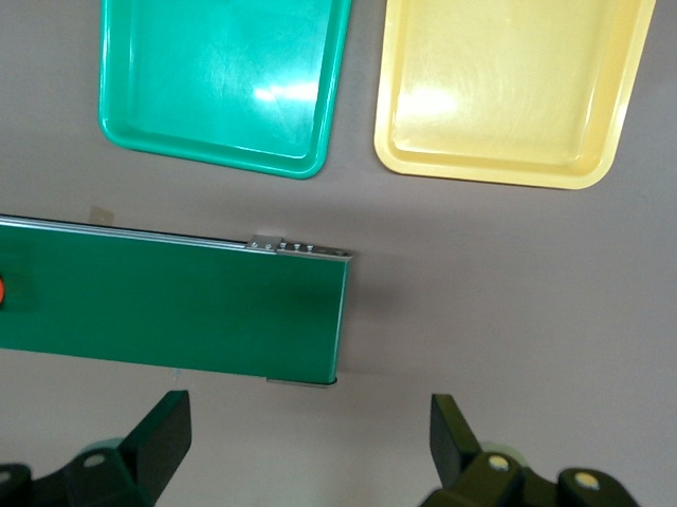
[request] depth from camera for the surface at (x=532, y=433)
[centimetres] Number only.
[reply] 56.9
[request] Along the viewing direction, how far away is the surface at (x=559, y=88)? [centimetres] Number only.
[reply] 45.1
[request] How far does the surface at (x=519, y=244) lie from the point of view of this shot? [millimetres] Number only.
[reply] 499
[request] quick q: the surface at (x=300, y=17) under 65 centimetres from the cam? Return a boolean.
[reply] True
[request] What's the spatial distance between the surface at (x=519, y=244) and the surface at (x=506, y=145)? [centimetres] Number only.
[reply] 12.1
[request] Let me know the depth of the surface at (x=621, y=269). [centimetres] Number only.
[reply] 50.5
